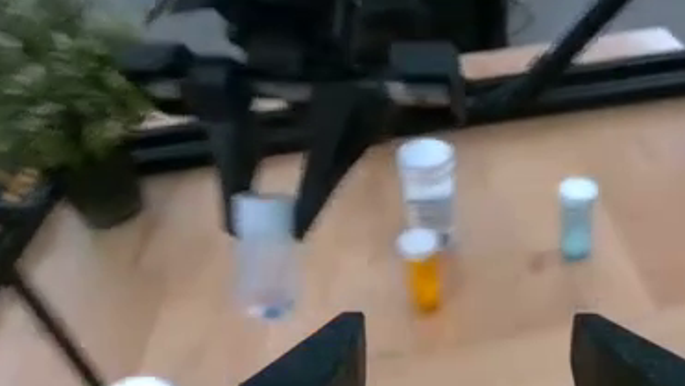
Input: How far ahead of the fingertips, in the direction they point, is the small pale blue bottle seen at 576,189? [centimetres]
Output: approx. 32.5 centimeters
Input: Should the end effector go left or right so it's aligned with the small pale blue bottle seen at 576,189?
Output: right
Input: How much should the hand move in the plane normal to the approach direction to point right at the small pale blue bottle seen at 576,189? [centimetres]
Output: right by 10.9 centimeters / down by 5.7 centimeters
